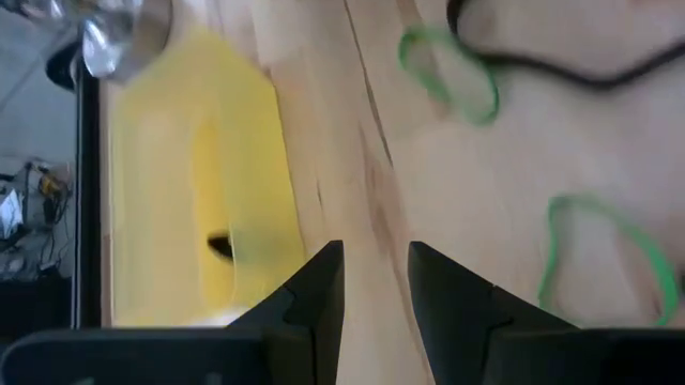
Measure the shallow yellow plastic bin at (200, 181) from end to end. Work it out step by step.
Actual size ≈ 20.9 cm
Edges: (202, 32), (209, 317)
Size in pixels = √((209 − 202)² + (317 − 32)²) = 285 px
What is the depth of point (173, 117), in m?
0.300
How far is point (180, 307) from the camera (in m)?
0.276
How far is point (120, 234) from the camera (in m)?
0.255
